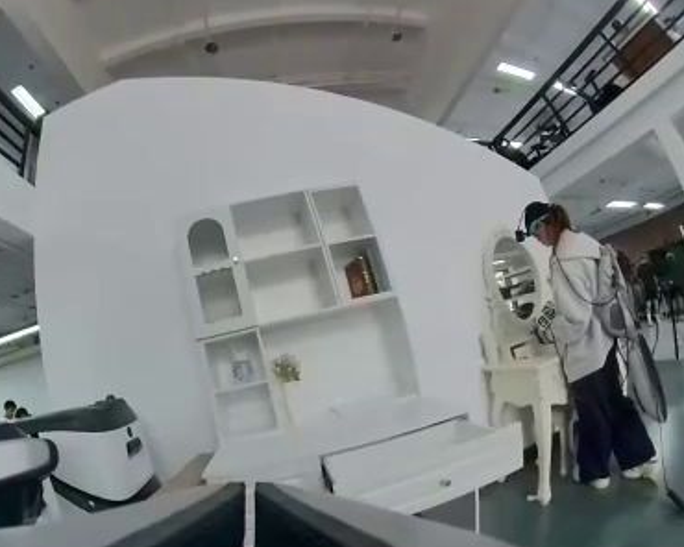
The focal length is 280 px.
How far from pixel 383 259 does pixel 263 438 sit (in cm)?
103.4

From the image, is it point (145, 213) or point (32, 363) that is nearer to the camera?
point (145, 213)

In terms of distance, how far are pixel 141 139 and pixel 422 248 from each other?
204.9cm

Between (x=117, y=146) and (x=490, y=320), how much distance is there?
283.1 cm

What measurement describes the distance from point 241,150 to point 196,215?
2.342 feet

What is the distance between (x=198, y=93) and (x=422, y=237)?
6.347 ft

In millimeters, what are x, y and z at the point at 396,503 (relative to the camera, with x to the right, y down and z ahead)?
(188, 584, 605)

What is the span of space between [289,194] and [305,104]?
102.6 centimetres

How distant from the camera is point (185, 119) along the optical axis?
1780 mm

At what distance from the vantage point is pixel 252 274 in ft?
4.833

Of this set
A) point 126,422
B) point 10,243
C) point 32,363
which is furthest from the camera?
point 32,363

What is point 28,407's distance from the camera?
1.970 m

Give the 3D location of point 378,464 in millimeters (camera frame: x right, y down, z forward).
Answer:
(167, 655, 867)

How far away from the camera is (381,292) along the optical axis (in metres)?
1.417

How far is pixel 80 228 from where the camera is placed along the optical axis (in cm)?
134.0

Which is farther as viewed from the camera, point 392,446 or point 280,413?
point 280,413

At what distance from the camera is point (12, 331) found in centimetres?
195.6

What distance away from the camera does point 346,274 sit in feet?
5.368

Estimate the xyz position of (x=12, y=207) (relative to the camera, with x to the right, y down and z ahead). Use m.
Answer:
(-2.096, -0.640, 1.077)

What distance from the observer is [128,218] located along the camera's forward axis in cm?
143.6

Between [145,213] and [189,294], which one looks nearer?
[189,294]

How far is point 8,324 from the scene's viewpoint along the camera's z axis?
1916 mm

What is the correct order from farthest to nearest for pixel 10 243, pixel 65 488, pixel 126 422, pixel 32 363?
pixel 32 363
pixel 10 243
pixel 126 422
pixel 65 488
